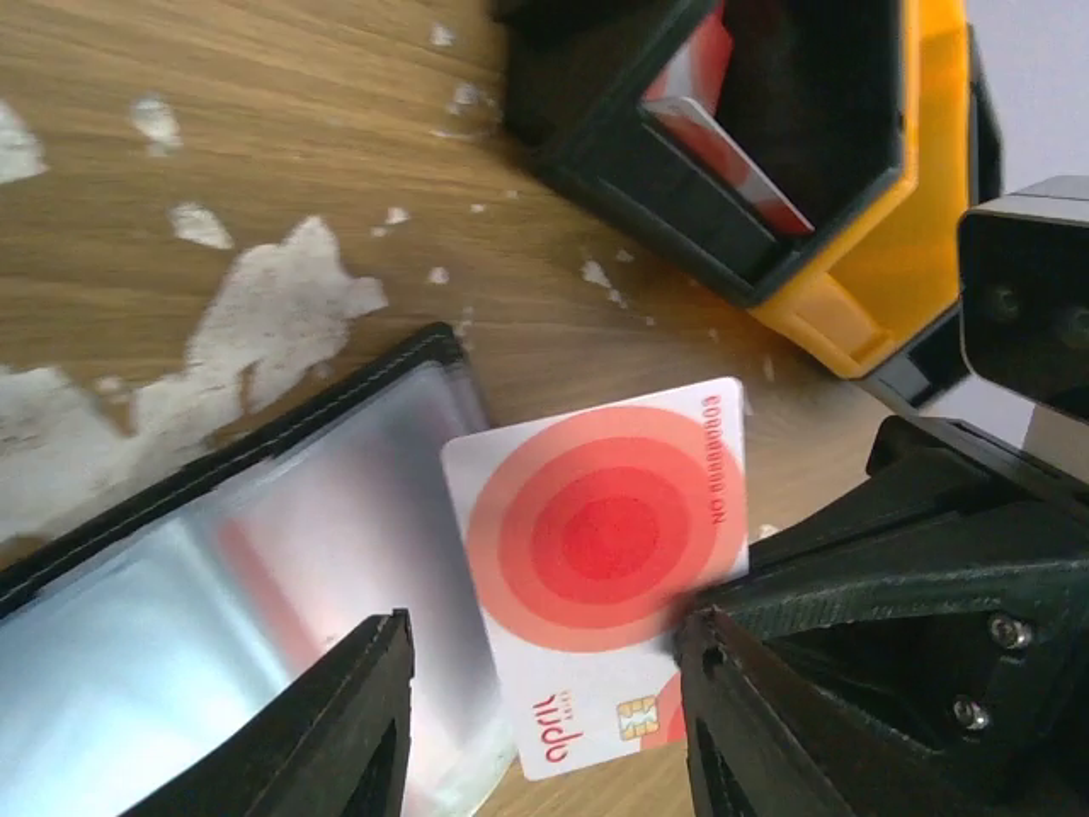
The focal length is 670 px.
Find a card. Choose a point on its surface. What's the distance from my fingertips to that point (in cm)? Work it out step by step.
Where the fingertips would meet: pixel (547, 655), depth ≈ 9.5 cm
Card: pixel (599, 511), depth ≈ 12.2 cm
Ahead = object depth − fingertip depth = 12.2 − 9.5 = 2.7 cm
Right of the fingertips ≈ 1.0 cm
Down from the fingertips ≈ -1.7 cm
Distance = √(ahead² + right² + down²) = √(2.7² + 1.0² + (-1.7)²) = 3.3 cm
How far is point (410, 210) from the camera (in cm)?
16.4
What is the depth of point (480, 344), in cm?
18.1
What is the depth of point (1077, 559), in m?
0.12
